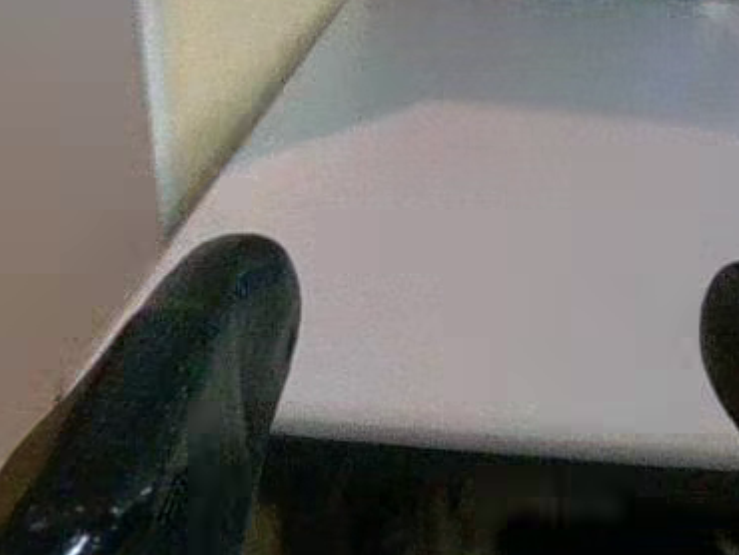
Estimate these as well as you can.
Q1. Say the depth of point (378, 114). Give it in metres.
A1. Approximately 0.407 metres.

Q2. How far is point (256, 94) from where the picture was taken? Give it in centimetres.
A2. 44.7 centimetres, roughly.

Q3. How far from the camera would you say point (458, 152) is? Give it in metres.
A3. Maybe 0.371 metres.

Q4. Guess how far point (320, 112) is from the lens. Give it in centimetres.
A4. Estimated at 40.6 centimetres.

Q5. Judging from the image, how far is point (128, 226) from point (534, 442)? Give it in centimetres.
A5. The distance is about 19.6 centimetres.

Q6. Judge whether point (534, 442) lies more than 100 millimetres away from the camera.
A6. Yes.

